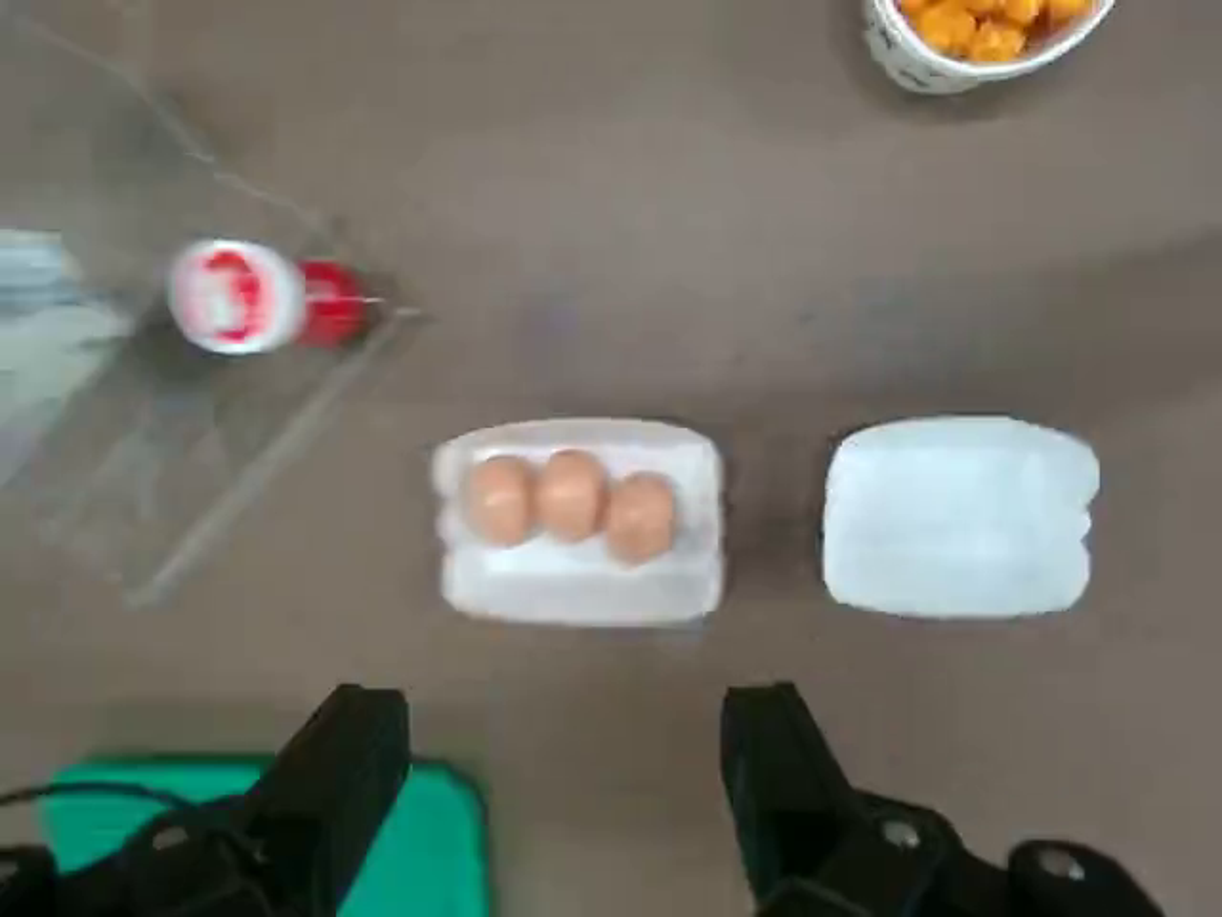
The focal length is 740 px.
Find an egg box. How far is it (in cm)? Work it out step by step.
Position in the image: (545, 581)
Endpoints: (438, 522), (722, 522)
Apparent size = 722 - 438 = 284 px
Real size: about 18.5 cm
Distance from the camera = focal length * real size / apparent size = 740 * 18.5 / 284 = 48.2 cm
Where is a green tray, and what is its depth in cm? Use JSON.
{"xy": [426, 864], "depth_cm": 53.5}
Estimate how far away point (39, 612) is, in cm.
54.7
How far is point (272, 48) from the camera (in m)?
0.449
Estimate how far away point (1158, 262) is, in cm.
41.5
